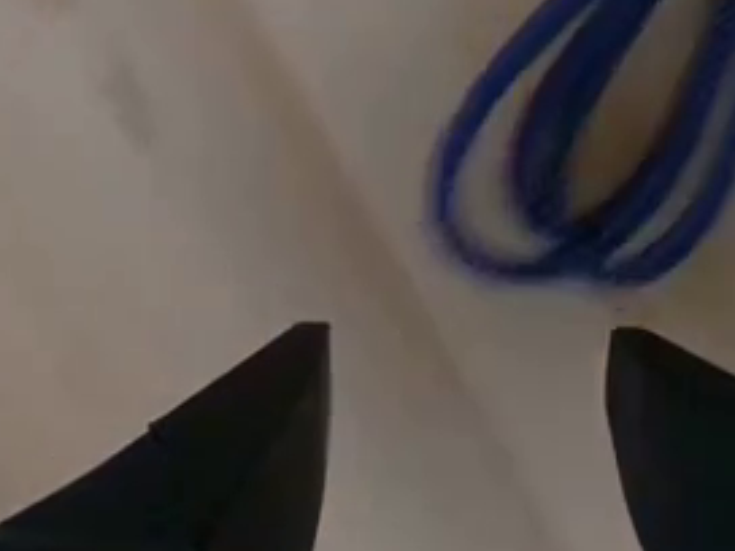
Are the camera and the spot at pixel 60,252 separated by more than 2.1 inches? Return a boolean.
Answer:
True
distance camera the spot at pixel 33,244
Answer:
5.2 inches.
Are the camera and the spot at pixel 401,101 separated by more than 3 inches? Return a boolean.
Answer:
True
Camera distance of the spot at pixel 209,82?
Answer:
I'd say 4.6 inches.
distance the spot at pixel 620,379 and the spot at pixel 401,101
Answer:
About 1.7 inches apart.
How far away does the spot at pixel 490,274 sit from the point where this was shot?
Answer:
It's about 4.5 inches away.
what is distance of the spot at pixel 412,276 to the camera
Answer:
About 4.6 inches from the camera.
